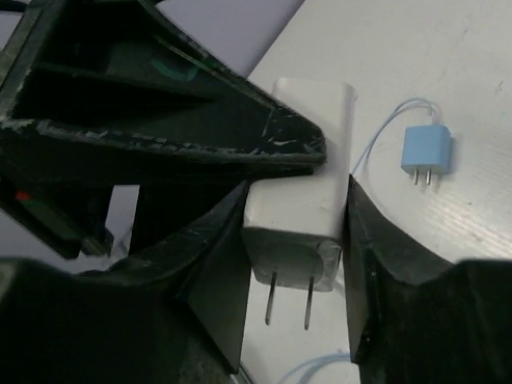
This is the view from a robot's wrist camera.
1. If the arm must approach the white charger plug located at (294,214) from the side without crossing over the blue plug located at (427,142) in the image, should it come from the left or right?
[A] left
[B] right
[A]
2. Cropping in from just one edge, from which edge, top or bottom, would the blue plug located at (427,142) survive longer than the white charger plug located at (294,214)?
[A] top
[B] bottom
[B]
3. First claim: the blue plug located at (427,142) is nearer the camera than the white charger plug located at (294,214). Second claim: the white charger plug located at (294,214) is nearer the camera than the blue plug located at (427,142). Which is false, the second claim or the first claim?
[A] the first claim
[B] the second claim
[A]
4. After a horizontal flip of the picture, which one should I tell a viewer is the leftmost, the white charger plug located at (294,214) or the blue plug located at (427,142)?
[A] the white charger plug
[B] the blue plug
[B]
